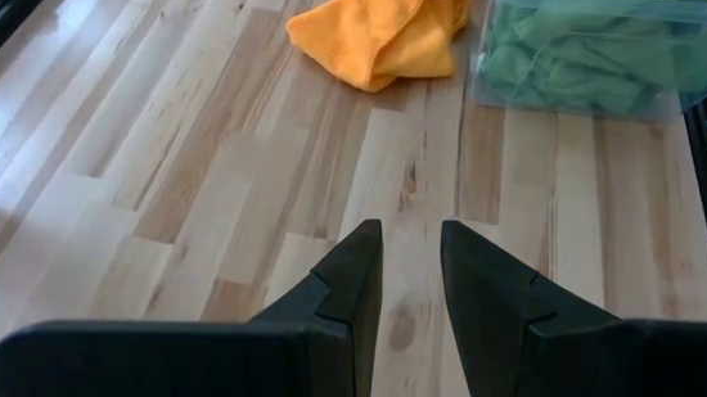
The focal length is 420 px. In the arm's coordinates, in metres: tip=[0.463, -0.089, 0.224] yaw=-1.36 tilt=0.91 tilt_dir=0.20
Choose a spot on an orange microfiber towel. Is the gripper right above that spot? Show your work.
Orange microfiber towel: pixel (377, 35)
Where the gripper would land: (388, 362)
Gap right in the picture ≈ -0.008 m
Gap up in the picture ≈ 0.292 m
Picture right, in the arm's axes = (cos(yaw), sin(yaw)) = (cos(-1.36), sin(-1.36)) = (0.209, -0.978)
Picture up, in the arm's axes = (-sin(yaw), cos(yaw)) = (0.978, 0.209)
Move = gap right · picture right + gap up · picture up = -0.008 · (0.209, -0.978) + 0.292 · (0.978, 0.209) = (0.284, 0.069) m
Goal = tip + move = (0.463, -0.089) + (0.284, 0.069) = (0.747, -0.020) m
Distance to move = √(0.284² + 0.069²) = 0.292 m
Lined up (within 0.02 m)? 0.292 ≥ 0.02, so no
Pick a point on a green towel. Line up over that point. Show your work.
Green towel: pixel (571, 61)
Where the gripper would land: (388, 362)
Gap right in the picture ≈ 0.161 m
Gap up in the picture ≈ 0.230 m
Picture right, in the arm's axes = (cos(yaw), sin(yaw)) = (cos(-1.36), sin(-1.36)) = (0.209, -0.978)
Picture up, in the arm's axes = (-sin(yaw), cos(yaw)) = (0.978, 0.209)
Move = gap right · picture right + gap up · picture up = 0.161 · (0.209, -0.978) + 0.230 · (0.978, 0.209) = (0.259, -0.109) m
Goal = tip + move = (0.463, -0.089) + (0.259, -0.109) = (0.722, -0.198) m
Distance to move = √(0.259² + (-0.109)²) = 0.281 m
Lined up before the move (within 0.02 m)? 0.281 ≥ 0.02, so no
